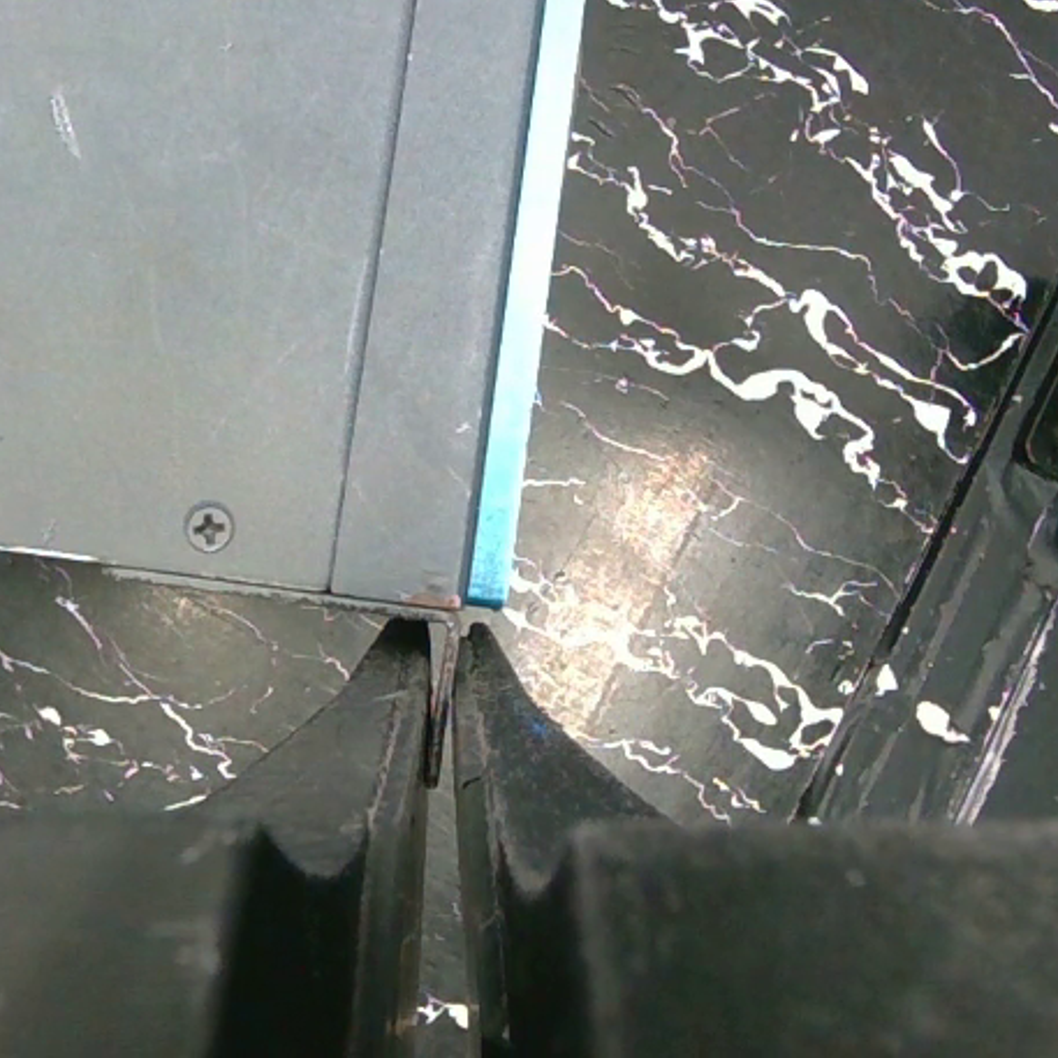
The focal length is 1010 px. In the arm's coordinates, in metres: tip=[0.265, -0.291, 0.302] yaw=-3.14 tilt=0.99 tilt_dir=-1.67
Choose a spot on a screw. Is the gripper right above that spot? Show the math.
Screw: pixel (209, 524)
Going straight down, the gripper lands at: (346, 620)
Offset right in the picture ~ -0.031 m
Offset up in the picture ~ 0.012 m
Picture right, in the arm's axes = (cos(yaw), sin(yaw)) = (cos(-3.14), sin(-3.14)) = (-1.000, -0.002)
Picture up, in the arm's axes = (-sin(yaw), cos(yaw)) = (0.002, -1.000)
Move = offset right * picture right + offset up * picture up = -0.031 * (-1.000, -0.002) + 0.012 * (0.002, -1.000) = (0.031, -0.012) m
New position = tip + move = (0.265, -0.291) + (0.031, -0.012) = (0.296, -0.303) m
Distance to move = sqrt(0.031**2 + (-0.012)**2) = 0.033 m
Lined up (within 0.02 m)? 0.033 >= 0.02, so no
